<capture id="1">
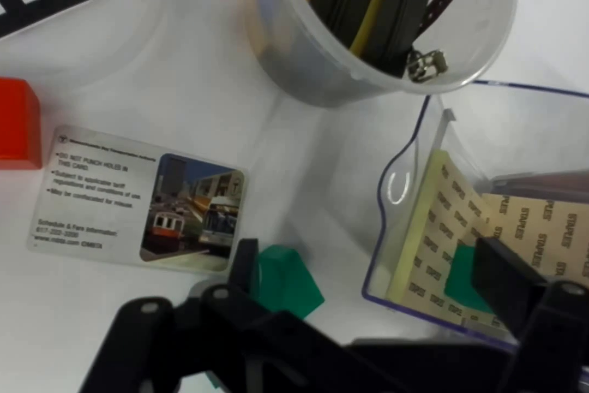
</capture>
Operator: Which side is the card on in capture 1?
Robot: left
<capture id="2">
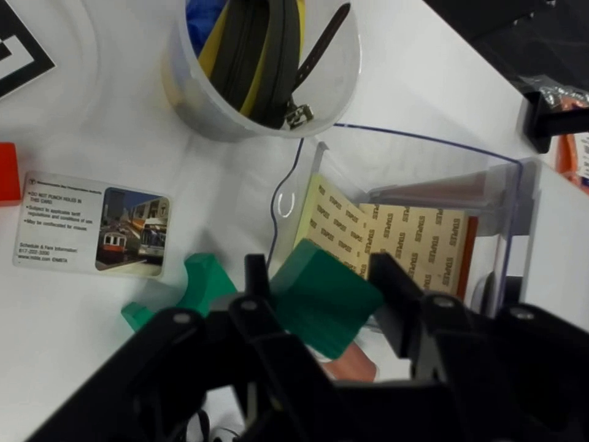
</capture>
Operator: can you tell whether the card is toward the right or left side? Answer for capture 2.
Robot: left
